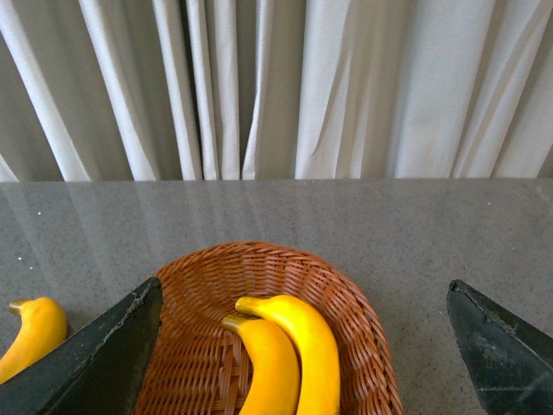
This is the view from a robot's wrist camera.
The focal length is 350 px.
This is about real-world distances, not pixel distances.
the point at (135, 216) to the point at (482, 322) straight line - 0.542 metres
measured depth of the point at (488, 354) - 0.083 metres
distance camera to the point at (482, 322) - 0.084 metres
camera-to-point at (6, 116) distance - 0.604 metres
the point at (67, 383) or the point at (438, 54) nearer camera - the point at (67, 383)
